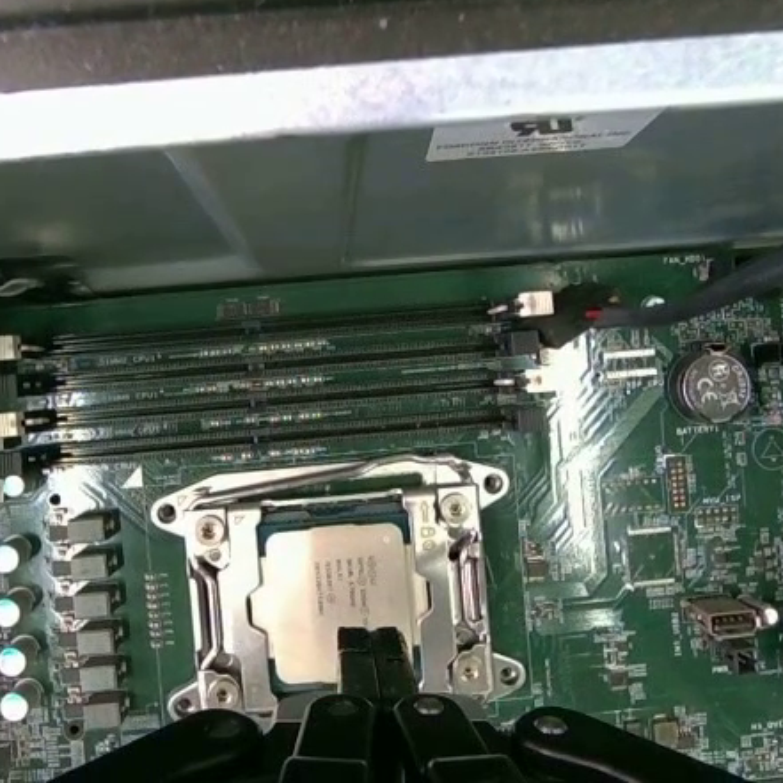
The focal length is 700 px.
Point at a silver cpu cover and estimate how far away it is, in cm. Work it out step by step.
Pixel: (270, 604)
Edges: (192, 599), (484, 574)
Size in pixels = √((484 - 192)² + (599 - 574)²) = 293 px
True size ≈ 8.2 cm
Depth = focal length × true size / size in pixels = 700 × 8.2 / 293 = 19.6 cm
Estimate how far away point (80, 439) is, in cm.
20.0
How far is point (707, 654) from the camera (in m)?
0.20
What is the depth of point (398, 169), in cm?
10.9
